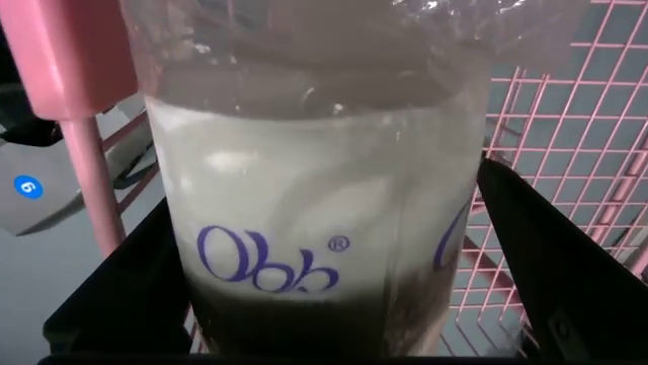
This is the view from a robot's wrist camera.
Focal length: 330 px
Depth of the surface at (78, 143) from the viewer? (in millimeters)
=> 91
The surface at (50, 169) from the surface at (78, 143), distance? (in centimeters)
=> 69.0
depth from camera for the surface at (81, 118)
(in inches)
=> 3.4
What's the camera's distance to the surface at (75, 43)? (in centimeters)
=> 8.0
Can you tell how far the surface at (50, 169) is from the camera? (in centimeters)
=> 62.7
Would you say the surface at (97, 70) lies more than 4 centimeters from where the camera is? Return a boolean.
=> true
